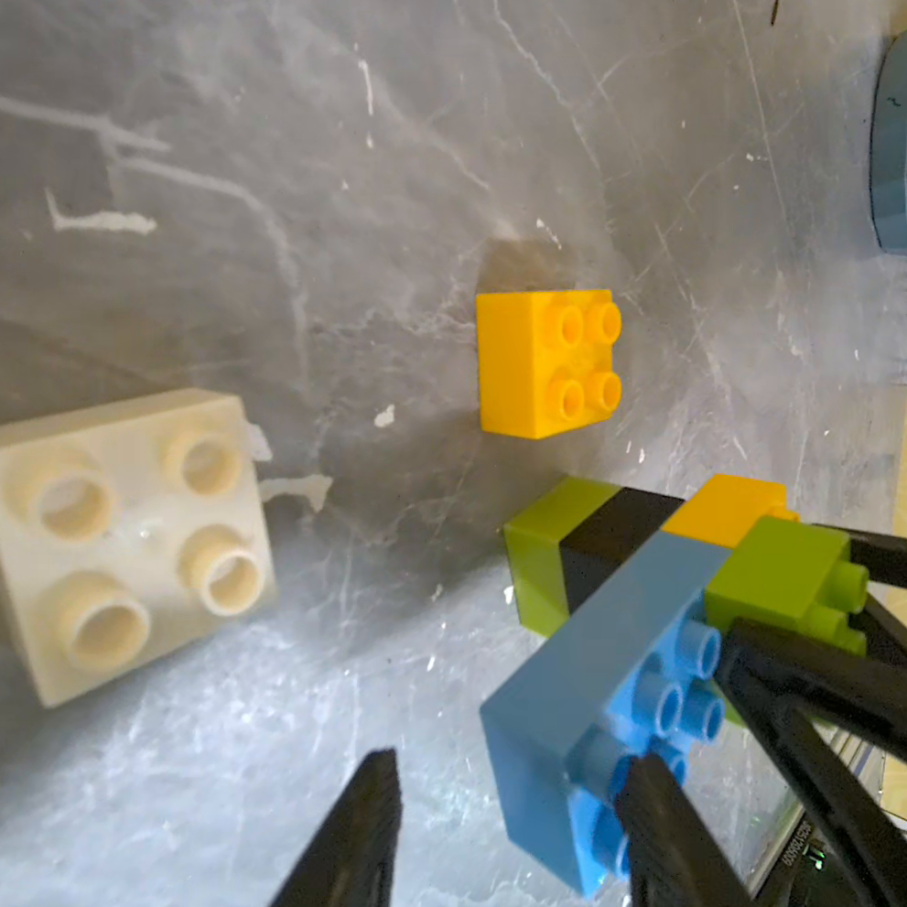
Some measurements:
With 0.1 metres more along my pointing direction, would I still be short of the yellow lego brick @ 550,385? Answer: nope
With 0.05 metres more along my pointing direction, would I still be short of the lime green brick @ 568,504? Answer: yep
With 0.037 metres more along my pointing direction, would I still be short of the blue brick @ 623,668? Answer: nope
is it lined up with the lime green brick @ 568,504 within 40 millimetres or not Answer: yep
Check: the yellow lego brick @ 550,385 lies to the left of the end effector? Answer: nope
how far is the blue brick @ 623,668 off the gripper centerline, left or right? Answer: right 0.022 metres
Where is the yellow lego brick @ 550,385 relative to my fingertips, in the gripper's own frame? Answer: right 0.011 metres, then up 0.035 metres, then forward 0.071 metres
